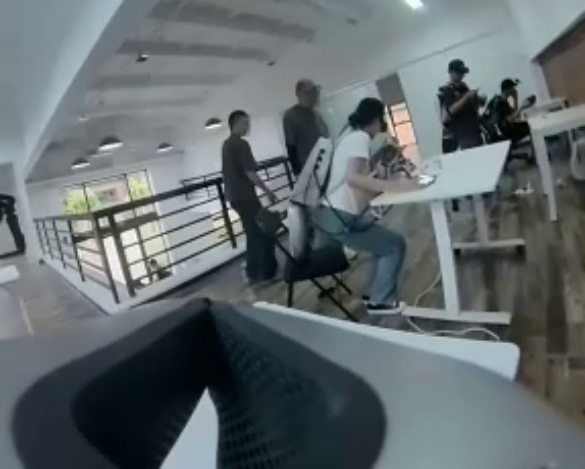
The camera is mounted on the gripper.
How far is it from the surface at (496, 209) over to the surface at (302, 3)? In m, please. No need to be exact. Roughly 3.6 m.
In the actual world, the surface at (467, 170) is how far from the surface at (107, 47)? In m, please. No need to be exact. Somewhere around 2.3 m.
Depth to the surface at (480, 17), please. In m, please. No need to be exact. Roughly 3.9 m from the viewpoint.
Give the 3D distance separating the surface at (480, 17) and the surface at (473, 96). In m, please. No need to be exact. About 2.3 m, straight-line.
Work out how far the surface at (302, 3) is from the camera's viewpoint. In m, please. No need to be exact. The depth is 3.6 m.
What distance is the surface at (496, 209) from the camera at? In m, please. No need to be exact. That's 2.8 m.
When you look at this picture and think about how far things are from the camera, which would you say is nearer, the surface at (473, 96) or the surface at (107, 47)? It looks like the surface at (107, 47) is nearer.
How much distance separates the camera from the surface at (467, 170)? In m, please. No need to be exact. Looks like 1.6 m.
